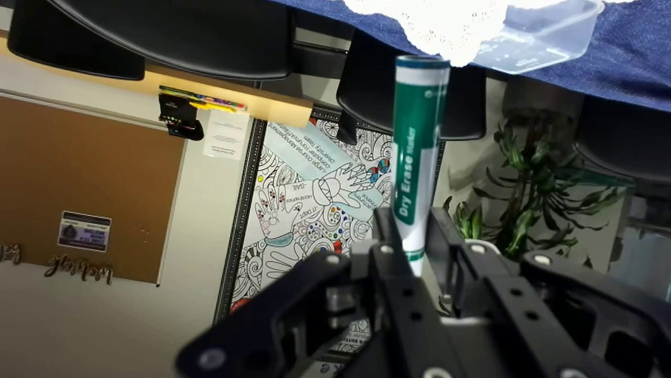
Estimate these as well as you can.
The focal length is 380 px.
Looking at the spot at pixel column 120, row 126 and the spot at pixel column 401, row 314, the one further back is the spot at pixel column 120, row 126.
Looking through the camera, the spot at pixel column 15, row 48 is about one hundred twenty-six centimetres away.
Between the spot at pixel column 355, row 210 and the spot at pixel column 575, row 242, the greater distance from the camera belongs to the spot at pixel column 355, row 210.
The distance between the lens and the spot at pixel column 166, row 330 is two hundred fifty-two centimetres.
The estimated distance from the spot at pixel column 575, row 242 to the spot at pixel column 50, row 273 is three hundred twelve centimetres.
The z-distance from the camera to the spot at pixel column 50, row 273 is two hundred forty centimetres.
